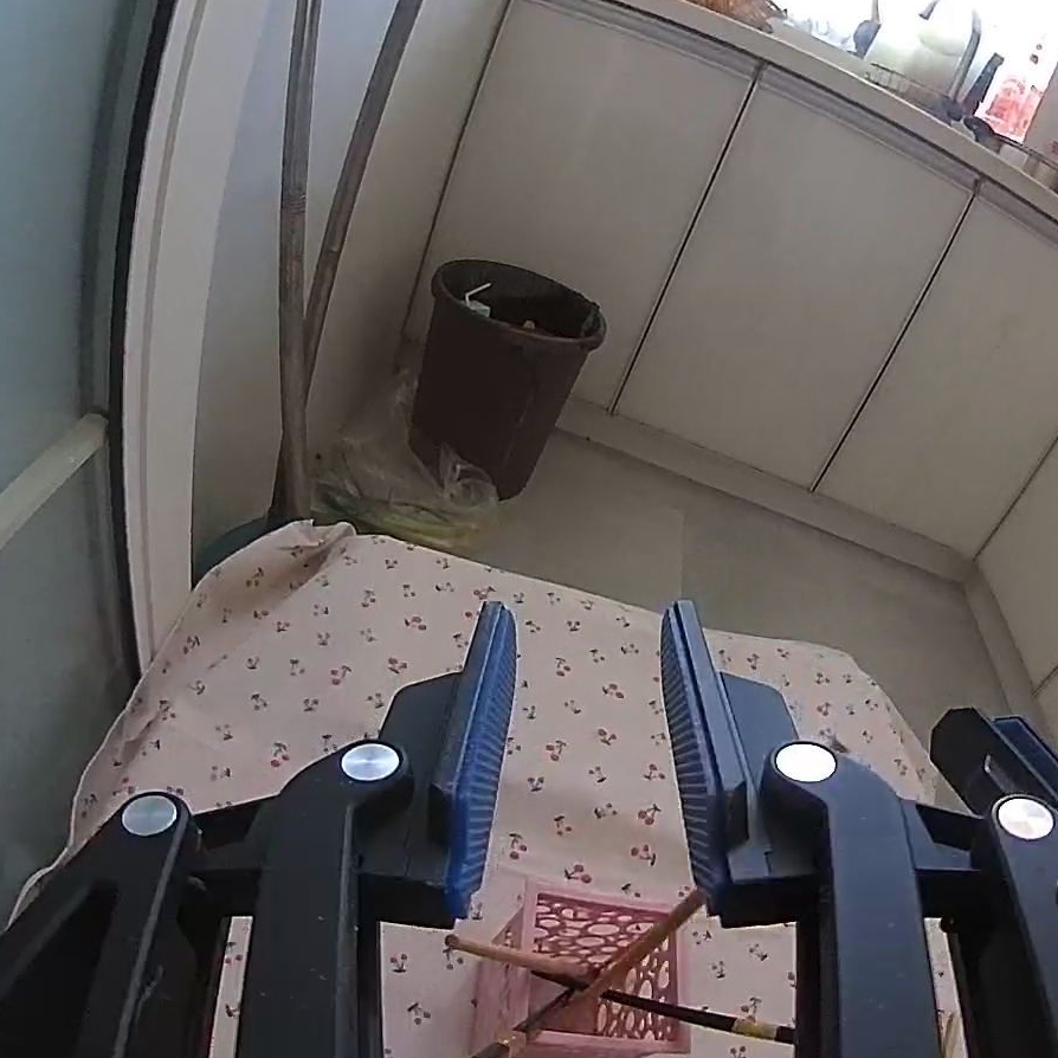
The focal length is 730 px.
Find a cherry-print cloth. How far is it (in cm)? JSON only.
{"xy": [286, 658], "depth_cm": 44.0}
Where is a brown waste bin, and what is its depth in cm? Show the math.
Pixel: (497, 381)
Edge pixels: (428, 336), (562, 407)
Size in the image = √((562 − 428)² + (407 − 336)²) = 152 px
Real size ≈ 21.2 cm
Depth = focal length × real size / size in the image = 730 × 21.2 / 152 = 101.8 cm
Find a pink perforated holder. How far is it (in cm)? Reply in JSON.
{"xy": [556, 920], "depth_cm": 28.8}
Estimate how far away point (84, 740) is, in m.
0.342
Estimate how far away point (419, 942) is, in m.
0.314
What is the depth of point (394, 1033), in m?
0.263
